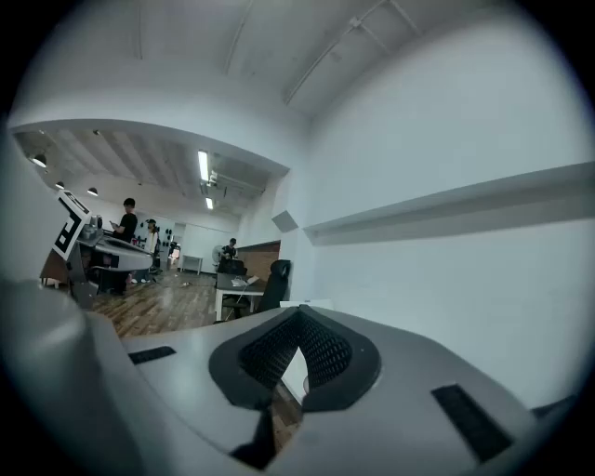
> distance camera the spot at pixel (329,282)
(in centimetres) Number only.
108.1
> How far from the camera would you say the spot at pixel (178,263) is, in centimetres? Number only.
490.3
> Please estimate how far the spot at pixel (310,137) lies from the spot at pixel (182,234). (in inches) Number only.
257.7
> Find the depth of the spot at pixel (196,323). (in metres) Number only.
1.700
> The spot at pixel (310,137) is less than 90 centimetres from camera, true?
no
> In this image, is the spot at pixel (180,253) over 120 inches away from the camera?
yes
